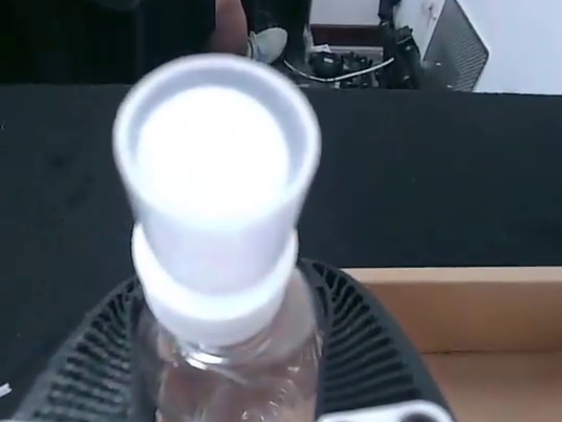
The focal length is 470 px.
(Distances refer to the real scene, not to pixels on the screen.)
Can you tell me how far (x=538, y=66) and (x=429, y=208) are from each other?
27.04 inches

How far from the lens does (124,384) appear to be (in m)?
0.090

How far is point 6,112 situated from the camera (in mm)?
259

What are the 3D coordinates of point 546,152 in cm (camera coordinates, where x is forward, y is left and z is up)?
(27.6, -14.9, 3.3)

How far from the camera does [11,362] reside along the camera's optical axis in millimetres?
174

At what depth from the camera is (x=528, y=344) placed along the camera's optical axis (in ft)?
0.636

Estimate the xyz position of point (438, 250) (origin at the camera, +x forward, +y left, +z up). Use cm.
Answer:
(22.6, -7.4, -1.8)

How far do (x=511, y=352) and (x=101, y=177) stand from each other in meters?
0.200

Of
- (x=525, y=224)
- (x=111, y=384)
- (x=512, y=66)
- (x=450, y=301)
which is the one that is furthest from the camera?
(x=512, y=66)

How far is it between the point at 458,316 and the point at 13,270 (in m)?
0.181

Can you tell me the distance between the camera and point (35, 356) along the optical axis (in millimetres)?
176

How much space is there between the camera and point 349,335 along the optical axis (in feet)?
0.333

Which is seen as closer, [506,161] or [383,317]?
[383,317]

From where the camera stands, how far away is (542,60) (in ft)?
2.571

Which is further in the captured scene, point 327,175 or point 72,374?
point 327,175

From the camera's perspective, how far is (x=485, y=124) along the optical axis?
28.8cm

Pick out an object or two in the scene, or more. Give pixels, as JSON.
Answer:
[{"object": "capped bottle", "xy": [216, 177]}, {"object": "cardboard box", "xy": [477, 283]}]

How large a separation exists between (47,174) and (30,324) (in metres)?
0.081
